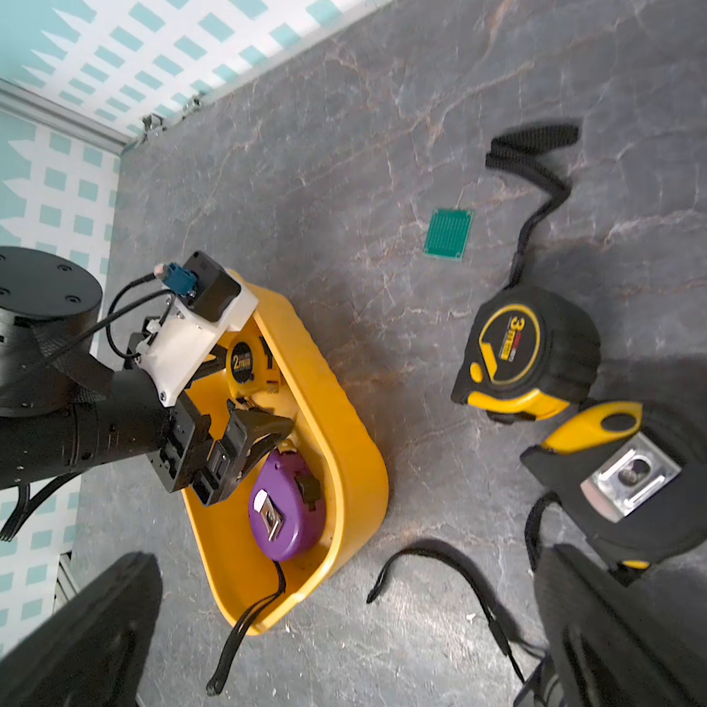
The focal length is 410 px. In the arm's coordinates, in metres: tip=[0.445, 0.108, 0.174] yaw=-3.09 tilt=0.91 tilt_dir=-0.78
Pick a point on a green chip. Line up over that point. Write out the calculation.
Green chip: pixel (450, 222)
Where the gripper would land: (547, 494)
Gap right in the image: about -0.049 m
Gap up in the image: about 0.158 m
Image right, in the arm's axes = (cos(yaw), sin(yaw)) = (cos(-3.09), sin(-3.09)) = (-0.999, -0.052)
Image up, in the arm's axes = (-sin(yaw), cos(yaw)) = (0.052, -0.999)
Move = gap right * image right + gap up * image up = -0.049 * (-0.999, -0.052) + 0.158 * (0.052, -0.999) = (0.057, -0.155) m
New position = tip + move = (0.445, 0.108) + (0.057, -0.155) = (0.502, -0.047) m
Distance to move = sqrt(0.057^2 + (-0.155)^2) = 0.165 m
Lined up already (within 0.02 m)? 0.165 >= 0.02, so no
